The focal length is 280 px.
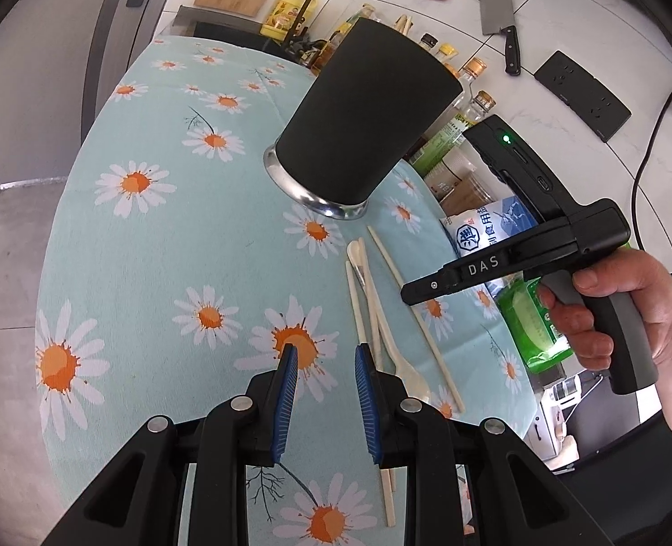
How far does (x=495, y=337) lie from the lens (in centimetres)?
30.0

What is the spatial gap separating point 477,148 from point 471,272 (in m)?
0.077

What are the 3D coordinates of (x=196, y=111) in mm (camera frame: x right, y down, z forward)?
(-148, -175, 234)

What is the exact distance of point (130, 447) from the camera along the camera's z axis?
0.048m

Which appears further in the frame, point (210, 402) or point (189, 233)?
point (189, 233)

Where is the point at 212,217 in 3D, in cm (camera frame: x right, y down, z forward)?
(-8.4, -3.8, 17.4)

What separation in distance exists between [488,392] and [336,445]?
0.187m

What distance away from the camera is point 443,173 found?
40.2cm

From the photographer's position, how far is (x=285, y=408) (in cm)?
8.6

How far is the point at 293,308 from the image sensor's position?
17.0 centimetres

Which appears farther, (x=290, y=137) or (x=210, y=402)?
(x=290, y=137)

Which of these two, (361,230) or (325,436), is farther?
(361,230)

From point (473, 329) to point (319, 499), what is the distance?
240 mm

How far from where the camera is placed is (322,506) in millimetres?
106

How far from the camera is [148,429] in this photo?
0.183ft

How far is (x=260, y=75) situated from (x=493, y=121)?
429mm

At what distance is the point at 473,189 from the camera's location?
1.204 feet

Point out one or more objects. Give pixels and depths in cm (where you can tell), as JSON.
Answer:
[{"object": "daisy tablecloth", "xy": [146, 252], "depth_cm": 13.4}, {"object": "black power strip", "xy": [581, 94]}, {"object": "black utensil holder", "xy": [363, 117], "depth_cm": 18.1}, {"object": "cleaver", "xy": [498, 22]}]
